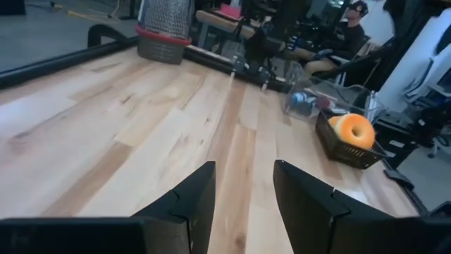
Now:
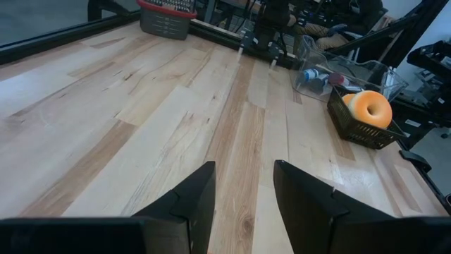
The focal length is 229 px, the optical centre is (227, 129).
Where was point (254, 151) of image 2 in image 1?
[246, 171]
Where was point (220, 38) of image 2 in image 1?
[213, 63]
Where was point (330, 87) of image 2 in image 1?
[317, 110]
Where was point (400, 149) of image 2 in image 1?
[384, 169]
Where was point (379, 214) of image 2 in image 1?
on the gripper
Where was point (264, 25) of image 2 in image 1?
[255, 51]
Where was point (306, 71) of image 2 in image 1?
[295, 94]
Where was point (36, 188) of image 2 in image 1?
[37, 208]
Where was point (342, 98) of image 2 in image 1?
[329, 120]
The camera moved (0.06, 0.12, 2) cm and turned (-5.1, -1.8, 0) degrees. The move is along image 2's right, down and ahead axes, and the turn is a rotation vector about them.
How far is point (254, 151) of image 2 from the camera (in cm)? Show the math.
In image 1: (246, 171)
Lens distortion: small
Without the rotation = (246, 171) rotated by (5.1, 1.8, 0) degrees = (253, 150)
Disparity in x = 253 - 254 = -1 px, too small to triangulate
Depth by eye: about 34.5 cm
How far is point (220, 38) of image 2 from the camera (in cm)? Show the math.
In image 1: (213, 63)
Lens distortion: small
Without the rotation = (213, 63) rotated by (5.1, 1.8, 0) degrees = (220, 40)
Disparity in y = 40 - 38 = 2 px, too small to triangulate
Depth by eye: about 69.6 cm
